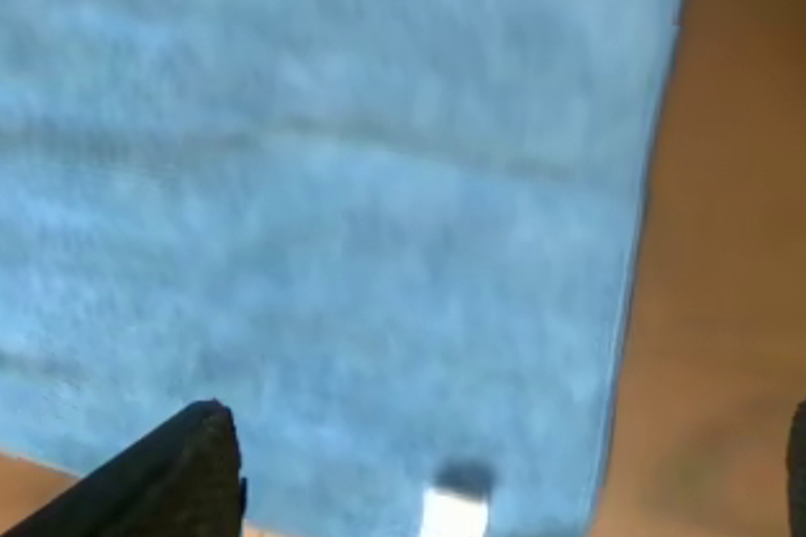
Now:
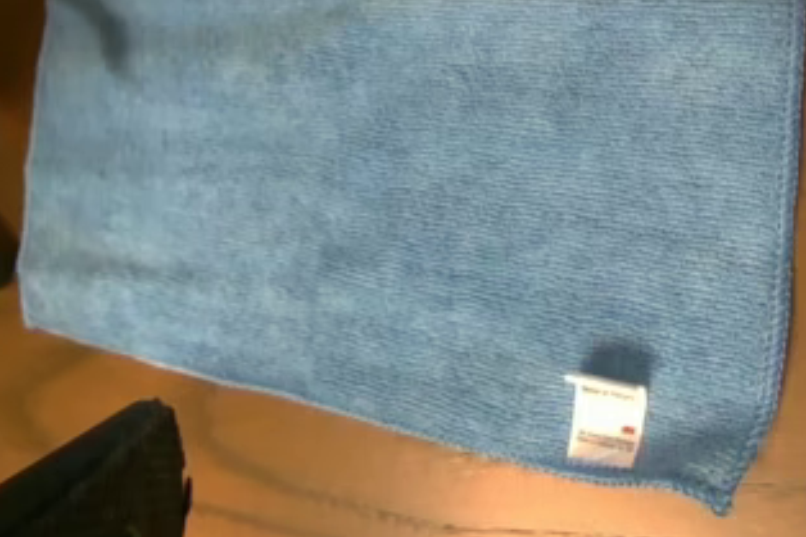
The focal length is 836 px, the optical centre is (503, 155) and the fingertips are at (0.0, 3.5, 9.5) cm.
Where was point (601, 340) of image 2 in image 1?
[453, 461]
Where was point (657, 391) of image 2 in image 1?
[497, 508]
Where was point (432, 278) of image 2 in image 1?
[307, 396]
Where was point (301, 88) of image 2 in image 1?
[194, 207]
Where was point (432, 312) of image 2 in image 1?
[304, 425]
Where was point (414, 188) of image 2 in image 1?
[296, 313]
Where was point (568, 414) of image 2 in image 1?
[418, 524]
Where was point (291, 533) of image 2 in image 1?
out of view
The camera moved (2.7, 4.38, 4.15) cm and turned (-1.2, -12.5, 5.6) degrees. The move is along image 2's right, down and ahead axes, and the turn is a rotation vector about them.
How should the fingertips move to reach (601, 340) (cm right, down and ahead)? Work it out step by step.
In image 1: (453, 461)
Lens distortion: small
With the camera's turn undone = (453, 461) rotated by (1.2, 12.5, -5.6) degrees = (666, 440)
Shift in y = 440 - 340 = 100 px
Pixels from centre = 440 - 155 = 285 px
Depth = (focal length · move down - pixels from centre · move ahead) / shift = (836 · 4.38 - 285 · 4.15) / 100 = (3661.68 - 1182.75) / 100 = 2478.93 / 100 = 24.8 cm
Right of the camera = (x - centre x) · depth / focal length = (601 - 503) · 24.8 / 836 = 2.9 cm
Down from the camera = (y - centre y) · depth / focal length = (340 - 155) · 24.8 / 836 = 5.5 cm
Offset = (right, down, depth) - fingertips = (2.9, 5.5, 24.8) - (0.0, 3.5, 9.5) = (2.9, 2.0, 15.3) cm
Between the fingers? no
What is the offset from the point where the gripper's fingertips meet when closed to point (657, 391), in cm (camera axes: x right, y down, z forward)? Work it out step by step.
In image 1: (497, 508)
Lens distortion: small
With the camera's turn undone = (497, 508) rotated by (1.2, 12.5, -5.6) degrees = (716, 487)
Shift in y = 487 - 391 = 96 px
Pixels from centre = 487 - 155 = 332 px
Depth = (focal length · move down - pixels from centre · move ahead) / shift = (836 · 4.38 - 332 · 4.15) / 96 = (3661.68 - 1377.8) / 96 = 2283.88 / 96 = 23.8 cm
Right of the camera = (x - centre x) · depth / focal length = (657 - 503) · 23.8 / 836 = 4.4 cm
Down from the camera = (y - centre y) · depth / focal length = (391 - 155) · 23.8 / 836 = 6.7 cm
Offset = (right, down, depth) - fingertips = (4.4, 6.7, 23.8) - (0.0, 3.5, 9.5) = (4.4, 3.2, 14.3) cm
Between the fingers? no
